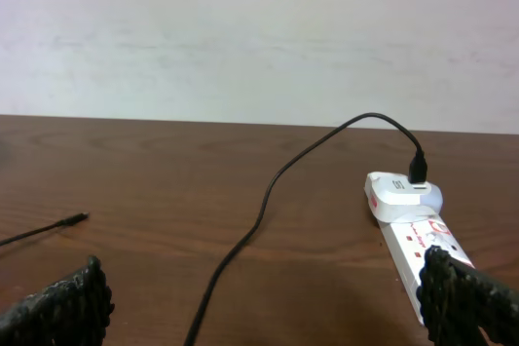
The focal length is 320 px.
* **the white adapter located at x=403, y=203 left-right relation to gripper:** right
* **distance camera to the white adapter located at x=403, y=203 (metres):** 0.323
